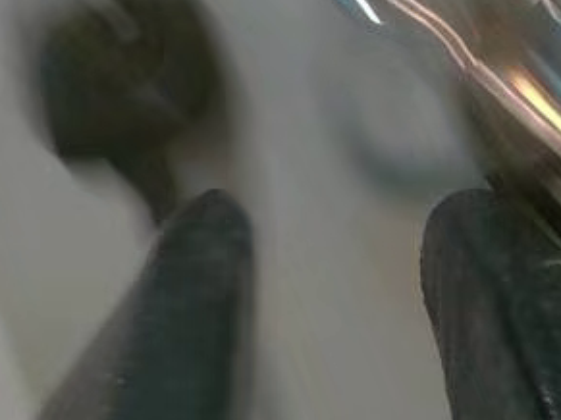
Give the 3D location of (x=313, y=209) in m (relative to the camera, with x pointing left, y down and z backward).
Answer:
(-0.005, 0.000, -0.116)

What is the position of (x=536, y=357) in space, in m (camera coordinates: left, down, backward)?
(-0.022, 0.013, -0.066)

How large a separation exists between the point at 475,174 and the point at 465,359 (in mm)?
26

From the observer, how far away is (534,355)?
0.07 metres

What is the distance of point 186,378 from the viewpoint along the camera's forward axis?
6.5 centimetres

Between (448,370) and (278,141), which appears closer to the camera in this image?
(448,370)

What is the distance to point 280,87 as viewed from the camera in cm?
11.2

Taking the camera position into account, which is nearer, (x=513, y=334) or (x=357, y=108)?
(x=513, y=334)

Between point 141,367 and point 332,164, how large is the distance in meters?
0.05

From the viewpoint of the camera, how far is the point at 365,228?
0.350 ft

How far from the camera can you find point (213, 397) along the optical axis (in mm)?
64

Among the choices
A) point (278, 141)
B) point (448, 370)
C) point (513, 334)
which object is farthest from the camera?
point (278, 141)

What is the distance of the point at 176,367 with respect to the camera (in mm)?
65

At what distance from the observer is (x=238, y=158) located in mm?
127

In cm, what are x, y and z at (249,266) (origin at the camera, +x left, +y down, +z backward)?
(0.4, 0.6, -8.9)

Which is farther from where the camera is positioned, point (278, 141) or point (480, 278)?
point (278, 141)

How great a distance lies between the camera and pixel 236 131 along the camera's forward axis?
0.415ft

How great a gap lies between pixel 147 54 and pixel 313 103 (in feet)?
0.12

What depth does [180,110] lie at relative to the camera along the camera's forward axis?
129 mm

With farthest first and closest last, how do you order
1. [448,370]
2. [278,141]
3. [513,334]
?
[278,141] → [448,370] → [513,334]

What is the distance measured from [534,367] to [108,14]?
0.302ft

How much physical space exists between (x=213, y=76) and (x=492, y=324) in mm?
70
